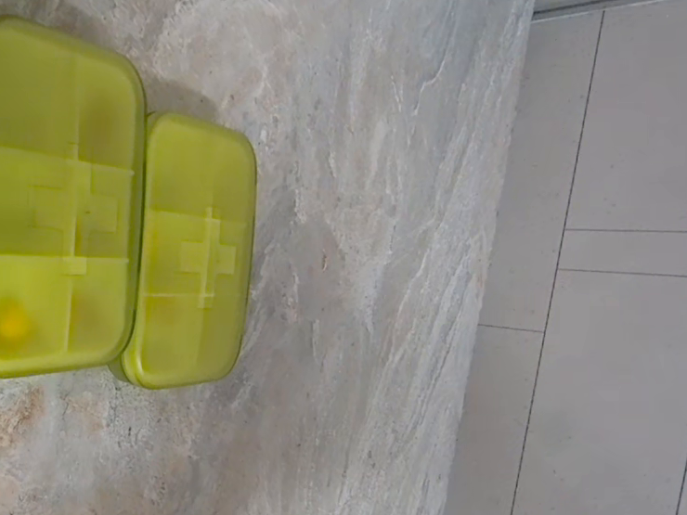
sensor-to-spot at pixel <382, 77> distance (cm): 41.6
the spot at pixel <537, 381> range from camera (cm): 69.1
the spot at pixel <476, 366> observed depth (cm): 71.1
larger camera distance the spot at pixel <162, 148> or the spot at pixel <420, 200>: spot at pixel <420, 200>
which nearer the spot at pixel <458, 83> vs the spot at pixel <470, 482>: spot at pixel <458, 83>
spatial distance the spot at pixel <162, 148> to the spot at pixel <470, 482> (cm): 57.5
